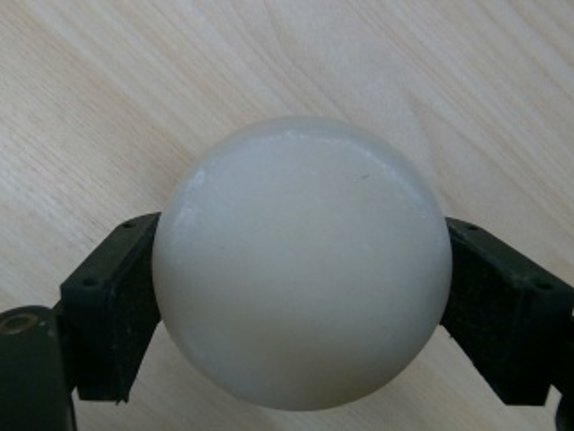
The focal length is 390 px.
Operator: Which one is closer to the lens, the white ball at pixel x=302, y=261 or the point at x=379, y=412, in this image?
Robot: the white ball at pixel x=302, y=261
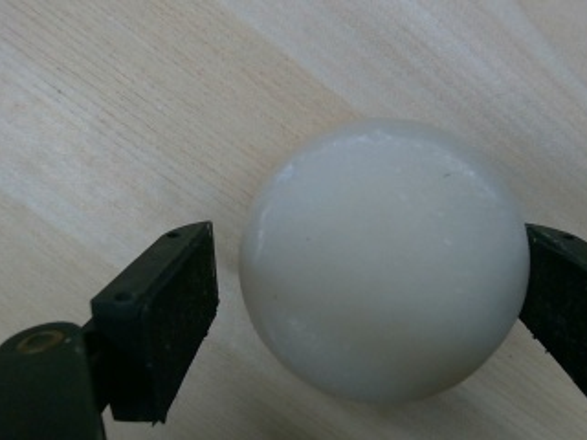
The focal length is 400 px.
Operator: Which one is closer to the lens, the white ball at pixel x=384, y=263 or the point at x=63, y=303, in this image?
Robot: the white ball at pixel x=384, y=263
